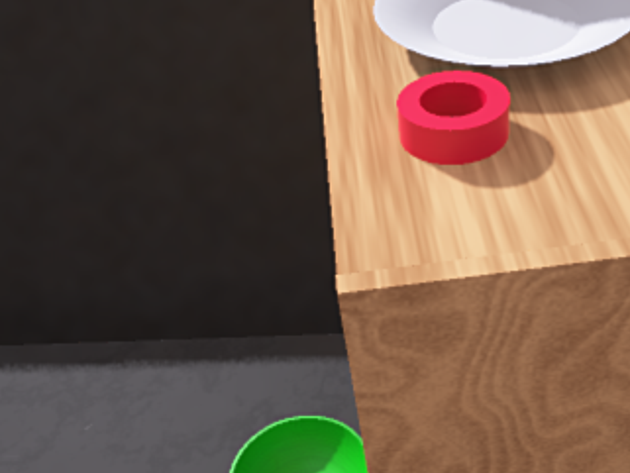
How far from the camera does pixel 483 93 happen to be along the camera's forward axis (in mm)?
385

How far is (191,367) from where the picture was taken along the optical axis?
103.8cm

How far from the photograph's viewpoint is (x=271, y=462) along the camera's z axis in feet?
2.888

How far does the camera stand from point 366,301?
1.051ft
